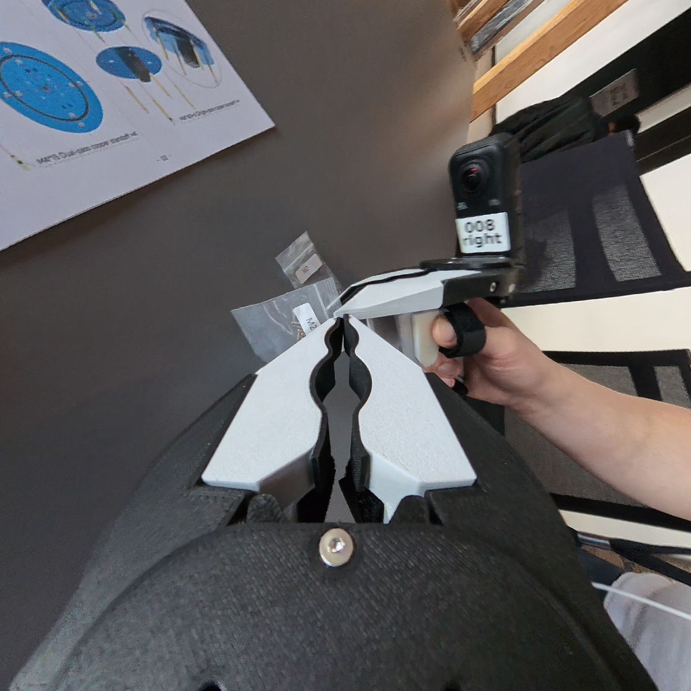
(1) Is the spot at (538, 335) less than 350 cm away from where the picture was taken? True or false?
Solution: true
(2) Could you tell me how far apart the spot at (592, 25) and the spot at (635, 276) really are, in centimeters? Roughly is fine.
Solution: 266
(3) The spot at (314, 125) is how far from the camera, in centimeters? Roughly is fine.
Solution: 26
